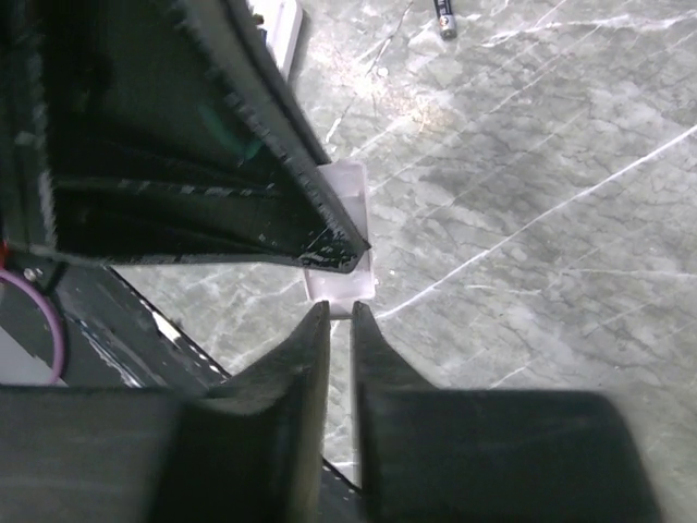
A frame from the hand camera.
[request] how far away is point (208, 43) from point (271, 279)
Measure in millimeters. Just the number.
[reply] 257
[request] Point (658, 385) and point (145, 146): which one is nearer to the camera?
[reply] point (145, 146)
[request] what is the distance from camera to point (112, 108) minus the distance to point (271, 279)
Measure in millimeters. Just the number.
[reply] -236
